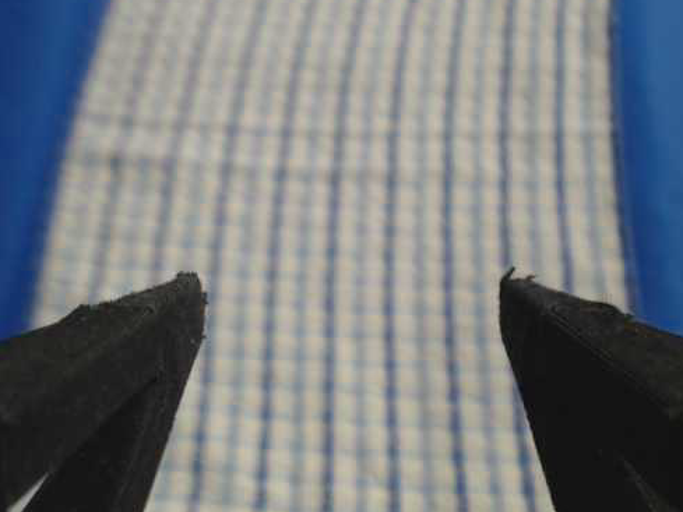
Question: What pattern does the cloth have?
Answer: Blue checks and stripes

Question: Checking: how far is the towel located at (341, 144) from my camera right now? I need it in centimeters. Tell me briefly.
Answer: Around 44.8 cm.

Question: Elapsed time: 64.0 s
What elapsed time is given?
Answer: The elapsed time given is 64.0 s.

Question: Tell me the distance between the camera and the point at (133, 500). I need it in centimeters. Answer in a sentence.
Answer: It's 13.3 cm away.

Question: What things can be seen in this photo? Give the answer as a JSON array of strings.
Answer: ["cloth", "blue surface", "gripper fingers"]

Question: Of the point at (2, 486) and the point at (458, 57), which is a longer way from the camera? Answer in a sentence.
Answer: I think the point at (458, 57).

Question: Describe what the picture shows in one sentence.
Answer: Two dark gripper fingers reach in from the lower corners above a light cloth with blue lines, which lies on a blue surface.

